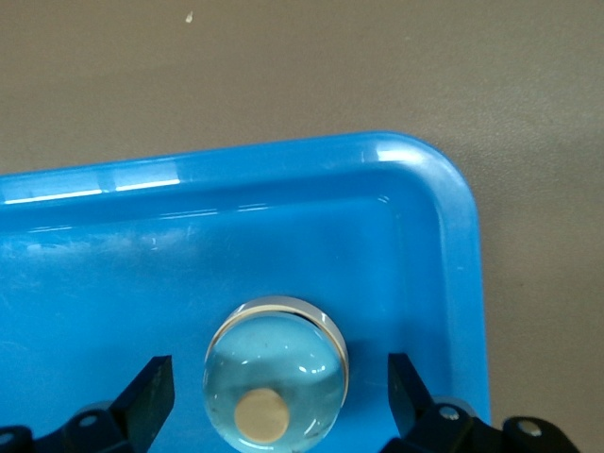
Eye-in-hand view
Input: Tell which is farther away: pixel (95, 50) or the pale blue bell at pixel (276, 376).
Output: pixel (95, 50)
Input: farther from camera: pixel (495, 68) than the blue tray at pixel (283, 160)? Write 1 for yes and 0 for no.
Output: 1
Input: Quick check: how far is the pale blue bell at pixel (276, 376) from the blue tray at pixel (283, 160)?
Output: about 0.080 m
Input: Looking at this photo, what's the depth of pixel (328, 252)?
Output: about 0.166 m
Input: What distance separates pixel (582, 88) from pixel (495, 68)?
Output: about 0.037 m
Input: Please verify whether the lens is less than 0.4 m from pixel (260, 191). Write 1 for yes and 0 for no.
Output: 1
